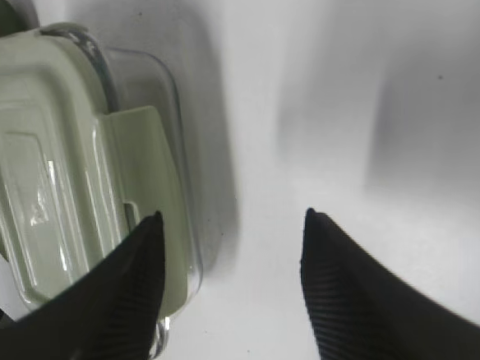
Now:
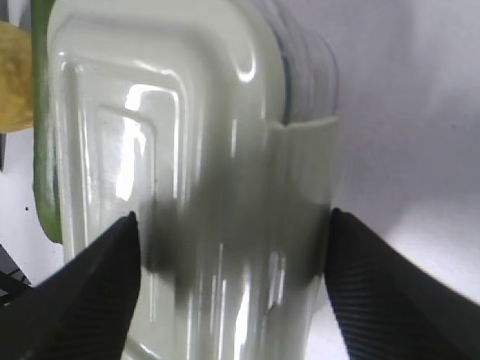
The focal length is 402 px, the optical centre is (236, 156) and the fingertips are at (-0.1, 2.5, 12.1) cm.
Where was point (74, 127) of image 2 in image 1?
out of view
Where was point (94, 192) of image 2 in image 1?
[16, 200]
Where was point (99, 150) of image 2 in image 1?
[11, 166]
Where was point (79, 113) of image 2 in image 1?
out of view
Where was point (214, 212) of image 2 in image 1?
[82, 187]
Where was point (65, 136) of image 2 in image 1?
out of view
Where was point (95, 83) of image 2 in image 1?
out of view
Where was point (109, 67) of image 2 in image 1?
[2, 104]
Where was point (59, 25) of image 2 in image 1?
out of view
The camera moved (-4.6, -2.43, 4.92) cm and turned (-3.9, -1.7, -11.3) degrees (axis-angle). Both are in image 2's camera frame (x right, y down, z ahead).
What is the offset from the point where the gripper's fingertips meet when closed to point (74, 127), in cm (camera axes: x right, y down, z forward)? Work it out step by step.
Match in image 1: out of view, so can't triangulate
Depth ≈ 13.5 cm
Right of the camera = (x - centre x) × depth / focal length = (74 - 236) × 13.5 / 402 = -5.4 cm
Down from the camera = (y - centre y) × depth / focal length = (127 - 156) × 13.5 / 402 = -1.0 cm
Offset = (right, down, depth) - fingertips = (-5.4, -1.0, 13.5) - (-0.1, 2.5, 12.1) = (-5.3, -3.5, 1.4) cm
Between the fingers? no
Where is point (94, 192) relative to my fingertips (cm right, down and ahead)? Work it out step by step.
Match in image 1: (16, 200)
Lens distortion: small
With the camera's turn undone = (16, 200) rotated by (3.9, 1.7, 11.3) degrees = (30, 130)
Parallax in x = 30 - 94 = -64 px
Pixels from centre = 30 - 236 = -206 px
Depth = (focal length × move right - pixels from centre × move ahead) / parallax = (402 × (-4.6) - (-206) × 4.92) / (-64) = (-1849.2 - (-1013.52)) / (-64) = -835.68 / (-64) = 13.1 cm
Right of the camera = (x - centre x) × depth / focal length = (94 - 236) × 13.1 / 402 = -4.6 cm
Down from the camera = (y - centre y) × depth / focal length = (192 - 156) × 13.1 / 402 = 1.2 cm
Offset = (right, down, depth) - fingertips = (-4.6, 1.2, 13.1) - (-0.1, 2.5, 12.1) = (-4.5, -1.3, 1.0) cm
Between the fingers? no
